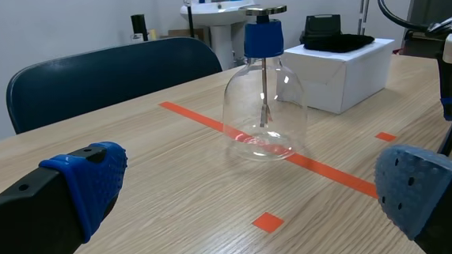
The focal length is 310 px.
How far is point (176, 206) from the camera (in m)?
0.28
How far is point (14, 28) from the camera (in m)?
1.16
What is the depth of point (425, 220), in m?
0.08
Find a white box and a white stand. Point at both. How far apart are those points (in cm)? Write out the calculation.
White box: pixel (338, 80), depth ≈ 42.2 cm
White stand: pixel (220, 32), depth ≈ 232.0 cm
Offset in the image plane ≈ 86.3 cm
Depth offset = 232.0 - 42.2 = 189.8 cm
Total distance = sqrt(offset in the image plane^2 + depth offset^2) = sqrt(86.3^2 + 189.8^2) = 208.5 cm
